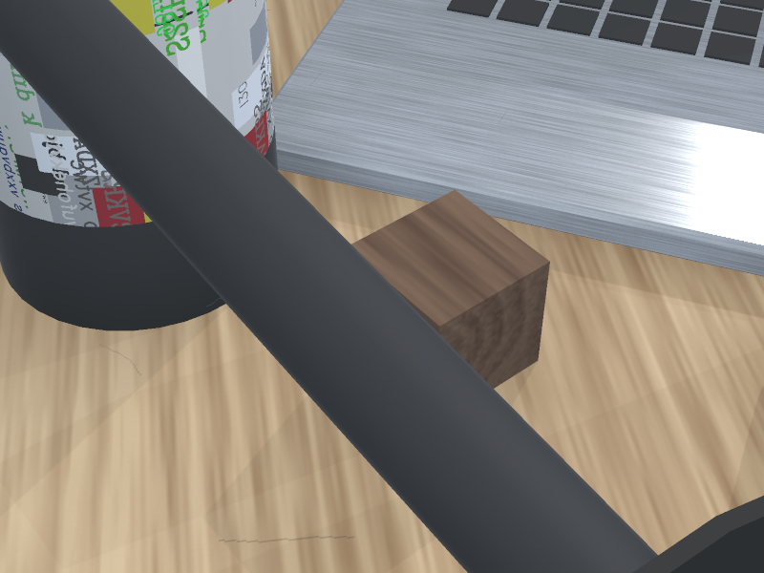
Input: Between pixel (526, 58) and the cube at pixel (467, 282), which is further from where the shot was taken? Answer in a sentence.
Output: Given the cube at pixel (467, 282) and pixel (526, 58), the farther one from the lens is pixel (526, 58).
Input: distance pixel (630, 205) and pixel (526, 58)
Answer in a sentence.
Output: Measured point to point, pixel (630, 205) and pixel (526, 58) are 8.5 cm apart.
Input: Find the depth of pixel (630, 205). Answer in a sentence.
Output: From the lens, pixel (630, 205) is about 38.9 cm away.
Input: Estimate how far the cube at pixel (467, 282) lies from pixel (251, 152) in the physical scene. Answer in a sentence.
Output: The real-world distance between pixel (251, 152) and the cube at pixel (467, 282) is approximately 12.1 cm.
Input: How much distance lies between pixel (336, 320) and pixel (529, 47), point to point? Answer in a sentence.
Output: In the real scene, pixel (336, 320) and pixel (529, 47) are separated by 28.0 cm, point to point.
